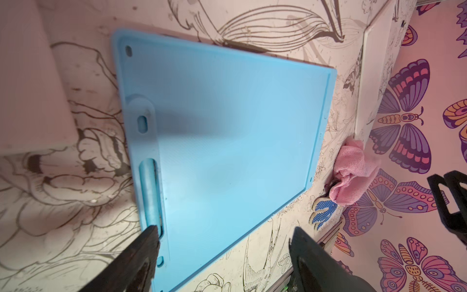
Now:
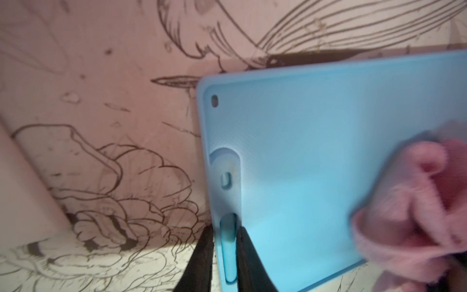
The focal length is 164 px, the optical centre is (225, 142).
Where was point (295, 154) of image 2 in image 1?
[239, 108]
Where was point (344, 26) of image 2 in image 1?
[259, 34]
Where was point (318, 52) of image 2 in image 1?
[247, 45]
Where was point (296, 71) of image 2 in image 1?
[238, 52]
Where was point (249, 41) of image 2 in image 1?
[214, 28]
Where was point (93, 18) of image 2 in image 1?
out of view
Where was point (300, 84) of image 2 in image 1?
[240, 61]
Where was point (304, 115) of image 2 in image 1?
[243, 82]
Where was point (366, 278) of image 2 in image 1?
[287, 224]
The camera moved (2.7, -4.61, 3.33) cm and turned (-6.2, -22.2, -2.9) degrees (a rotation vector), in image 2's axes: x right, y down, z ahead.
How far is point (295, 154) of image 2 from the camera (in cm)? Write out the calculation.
In image 1: (239, 108)
Lens distortion: small
Without the rotation = (239, 108) rotated by (6.2, 22.2, 2.9) degrees = (313, 86)
Shift in y = 86 - 154 = -68 px
Pixels from centre = 86 - 142 = -56 px
Depth = (focal length * move down - pixels from centre * move ahead) / shift = (164 * (-4.61) - (-56) * 3.33) / (-68) = (-756.04 - (-186.48)) / (-68) = -569.56 / (-68) = 8.4 cm
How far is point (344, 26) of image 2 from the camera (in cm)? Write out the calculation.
In image 1: (259, 34)
Lens distortion: small, but non-square pixels can throw off triangulation
Depth: about 6.9 cm
